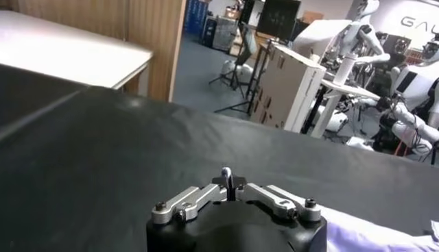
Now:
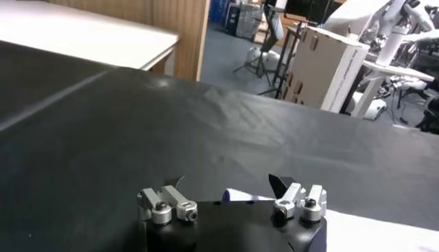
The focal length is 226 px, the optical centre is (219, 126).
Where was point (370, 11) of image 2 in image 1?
[330, 34]
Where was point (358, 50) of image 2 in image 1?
[316, 71]
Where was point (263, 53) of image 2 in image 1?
[237, 67]
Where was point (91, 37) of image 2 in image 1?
[64, 53]
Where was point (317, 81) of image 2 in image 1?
[284, 97]
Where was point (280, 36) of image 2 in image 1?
[253, 51]
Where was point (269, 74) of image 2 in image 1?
[243, 87]
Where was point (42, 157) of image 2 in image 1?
[18, 177]
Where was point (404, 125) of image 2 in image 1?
[363, 137]
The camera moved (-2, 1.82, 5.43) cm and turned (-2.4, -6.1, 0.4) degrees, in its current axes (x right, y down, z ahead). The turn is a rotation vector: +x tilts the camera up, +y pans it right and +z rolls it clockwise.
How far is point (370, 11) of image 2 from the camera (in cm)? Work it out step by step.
Match in image 1: (330, 34)
Lens distortion: small
Corrected for the turn = (330, 34) rotated by (2.4, 6.1, -0.4) degrees = (363, 16)
Shift in x = 363 − 370 = -7 px, too small to triangulate
Depth by eye ≈ 195.2 cm
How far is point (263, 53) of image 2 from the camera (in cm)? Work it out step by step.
Match in image 1: (237, 67)
Lens distortion: small
Corrected for the turn = (237, 67) rotated by (2.4, 6.1, -0.4) degrees = (261, 56)
Shift in y = 56 − 53 = 3 px, too small to triangulate
Depth by eye ≈ 350.9 cm
